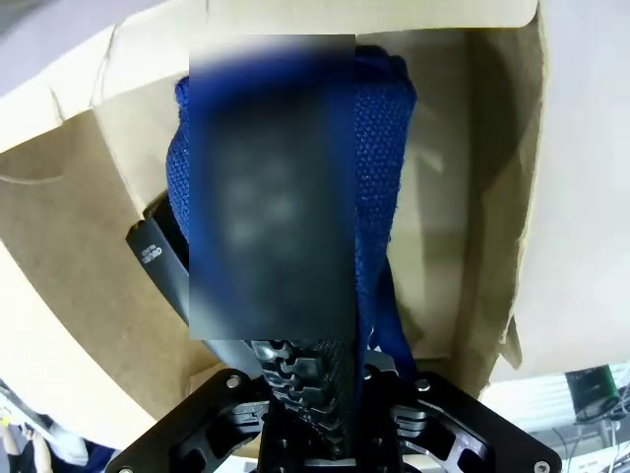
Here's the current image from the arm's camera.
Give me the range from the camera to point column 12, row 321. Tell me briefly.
Close to 0.140 m.
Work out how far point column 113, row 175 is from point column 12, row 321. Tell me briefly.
About 0.100 m apart.
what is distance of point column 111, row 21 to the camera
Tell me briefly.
Close to 0.126 m.
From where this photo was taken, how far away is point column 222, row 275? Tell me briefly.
About 0.064 m from the camera.
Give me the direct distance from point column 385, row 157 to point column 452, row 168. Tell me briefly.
Best guess: 0.102 m.
